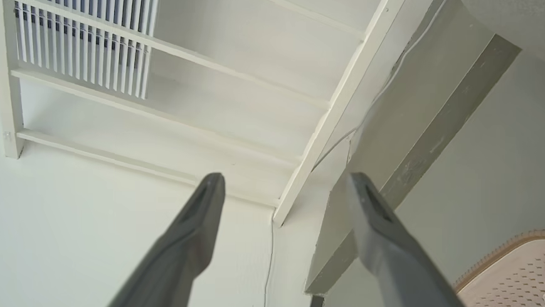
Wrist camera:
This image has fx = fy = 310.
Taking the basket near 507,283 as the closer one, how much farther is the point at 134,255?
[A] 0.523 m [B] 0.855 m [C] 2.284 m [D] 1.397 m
[A] 0.523 m
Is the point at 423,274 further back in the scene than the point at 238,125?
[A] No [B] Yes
[A] No
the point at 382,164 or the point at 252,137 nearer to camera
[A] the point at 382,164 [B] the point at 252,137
[A] the point at 382,164
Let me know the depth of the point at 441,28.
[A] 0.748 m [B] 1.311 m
[A] 0.748 m
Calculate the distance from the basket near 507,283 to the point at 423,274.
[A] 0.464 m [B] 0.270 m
[A] 0.464 m
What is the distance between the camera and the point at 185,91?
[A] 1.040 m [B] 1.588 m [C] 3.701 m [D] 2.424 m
[A] 1.040 m
